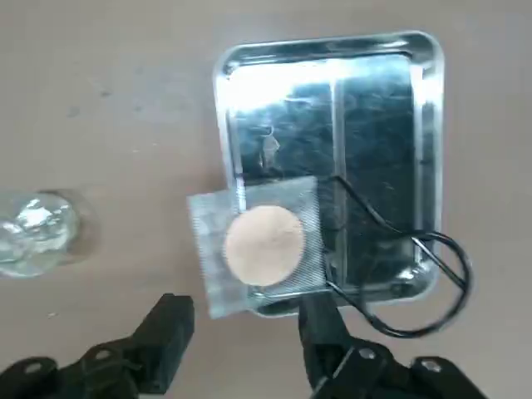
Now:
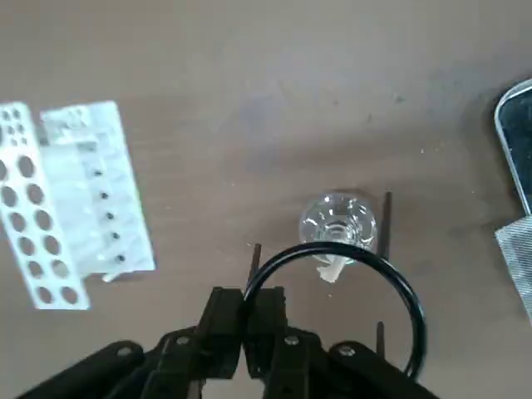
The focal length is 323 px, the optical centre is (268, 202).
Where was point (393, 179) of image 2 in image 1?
[108, 180]
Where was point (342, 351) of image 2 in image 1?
on the gripper
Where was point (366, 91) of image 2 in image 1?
[68, 80]
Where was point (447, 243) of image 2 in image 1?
[172, 251]
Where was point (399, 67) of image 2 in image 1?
[102, 58]
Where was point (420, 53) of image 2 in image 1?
[122, 46]
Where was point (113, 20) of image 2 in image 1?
out of view
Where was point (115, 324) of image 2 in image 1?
out of view
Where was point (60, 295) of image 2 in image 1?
out of view
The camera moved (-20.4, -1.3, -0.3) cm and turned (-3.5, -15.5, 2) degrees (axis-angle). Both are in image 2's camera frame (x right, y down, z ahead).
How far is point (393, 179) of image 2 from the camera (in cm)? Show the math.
Match in image 1: (108, 180)
Lens distortion: small
With the camera's turn undone = (108, 180) rotated by (3.5, 15.5, -2) degrees = (205, 166)
Parallax in x = 205 − 393 = -188 px
Pixels from centre = 205 − 268 = -63 px
Depth = (focal length × move right − pixels from centre × move ahead) / parallax = (323 × (-20.4) − (-63) × (-0.3)) / (-188) = (-6589.2 − 18.9) / (-188) = -6608.1 / (-188) = 35.1 cm
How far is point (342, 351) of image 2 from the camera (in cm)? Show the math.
Match in image 1: it moves with the camera, so can't triangulate
Estimated depth ≈ 9.8 cm
